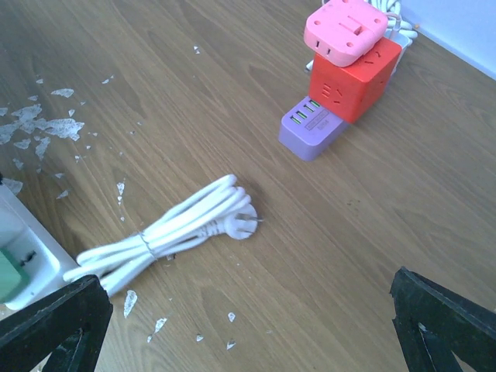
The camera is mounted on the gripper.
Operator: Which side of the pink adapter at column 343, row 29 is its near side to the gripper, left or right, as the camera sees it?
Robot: Left.
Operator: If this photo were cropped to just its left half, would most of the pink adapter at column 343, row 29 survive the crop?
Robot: No.
